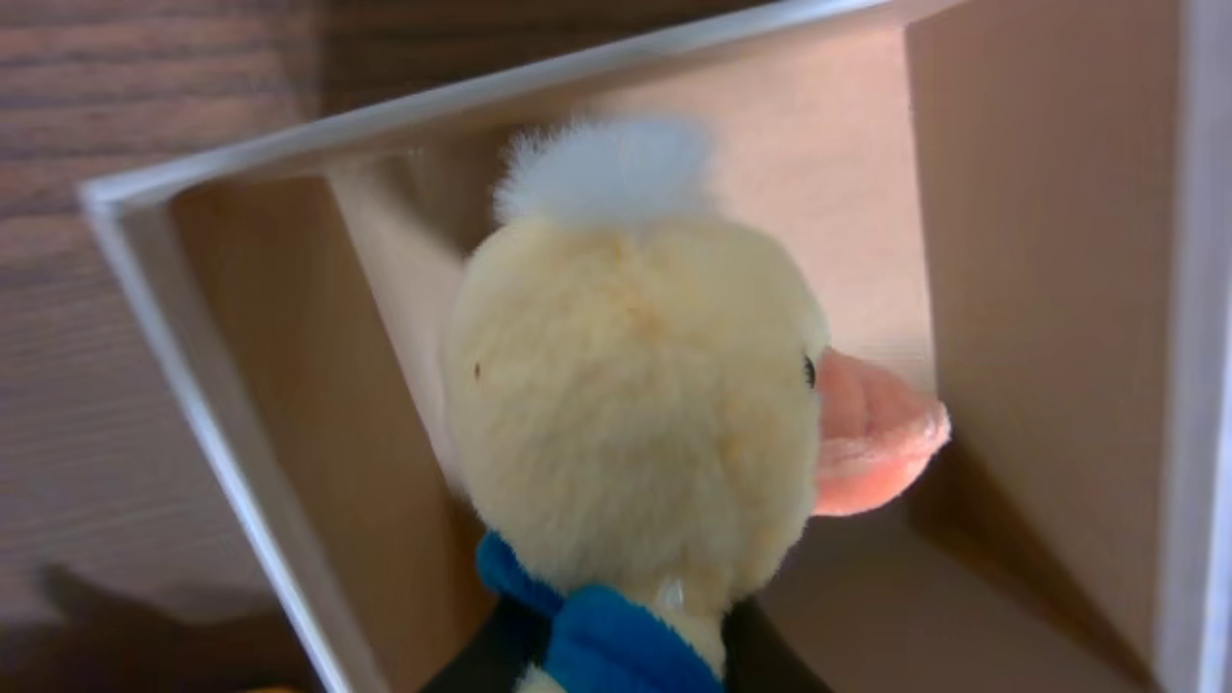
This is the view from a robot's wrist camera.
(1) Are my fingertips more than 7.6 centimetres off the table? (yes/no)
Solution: yes
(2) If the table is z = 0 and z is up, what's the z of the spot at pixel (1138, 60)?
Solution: 8.0 centimetres
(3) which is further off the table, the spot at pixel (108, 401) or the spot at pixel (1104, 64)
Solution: the spot at pixel (1104, 64)
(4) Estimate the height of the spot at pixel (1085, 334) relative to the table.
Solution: 6.8 centimetres
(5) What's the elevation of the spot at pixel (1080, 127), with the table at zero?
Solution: 6.7 centimetres
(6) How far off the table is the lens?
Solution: 19.8 centimetres
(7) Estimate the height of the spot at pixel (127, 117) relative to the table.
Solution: 0.0 centimetres
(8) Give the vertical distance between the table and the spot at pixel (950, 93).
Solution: 2.1 centimetres
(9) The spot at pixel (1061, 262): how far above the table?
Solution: 6.1 centimetres
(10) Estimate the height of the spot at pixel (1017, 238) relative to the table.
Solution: 4.7 centimetres
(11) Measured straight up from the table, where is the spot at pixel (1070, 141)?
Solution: 6.4 centimetres
